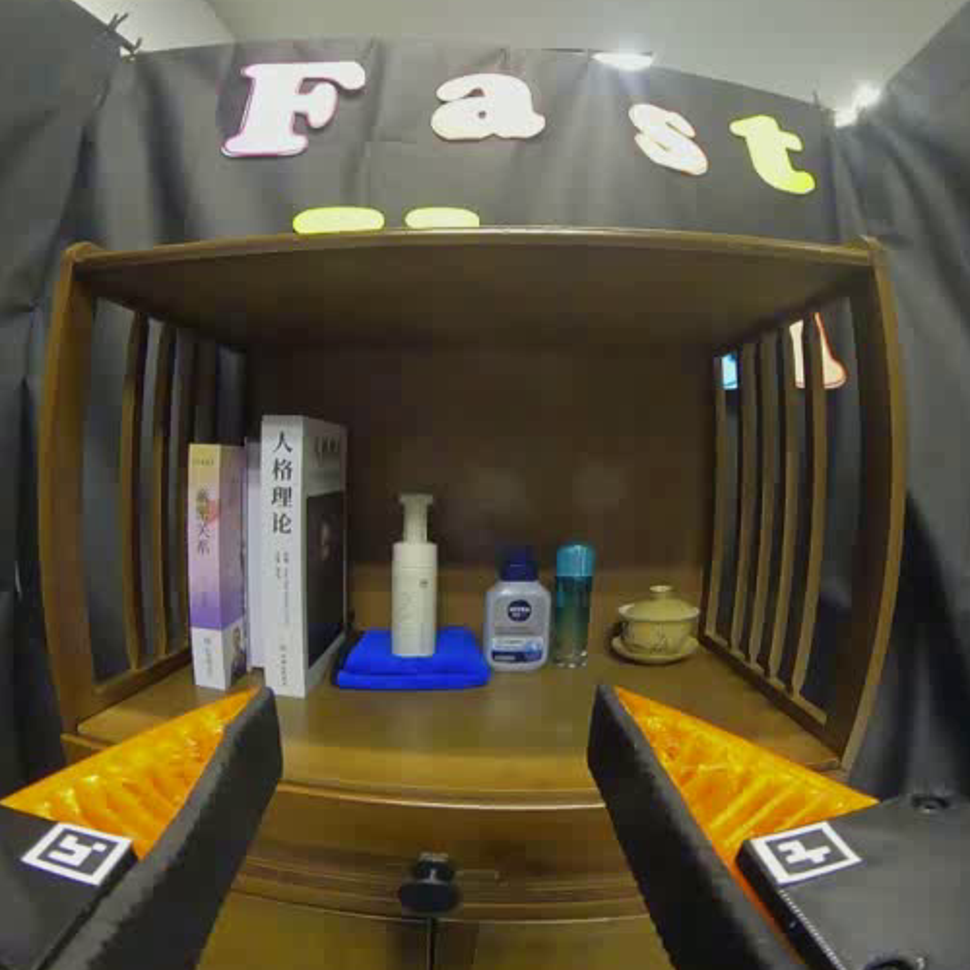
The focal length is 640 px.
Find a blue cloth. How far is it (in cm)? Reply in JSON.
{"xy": [377, 670], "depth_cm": 51.9}
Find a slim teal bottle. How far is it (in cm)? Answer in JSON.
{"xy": [575, 563], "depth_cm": 57.7}
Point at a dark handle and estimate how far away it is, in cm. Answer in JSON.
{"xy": [427, 893], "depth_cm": 29.8}
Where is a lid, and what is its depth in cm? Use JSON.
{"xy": [660, 608], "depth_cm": 57.8}
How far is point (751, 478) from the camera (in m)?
0.56
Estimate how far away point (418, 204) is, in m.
1.11
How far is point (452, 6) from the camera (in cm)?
202.8
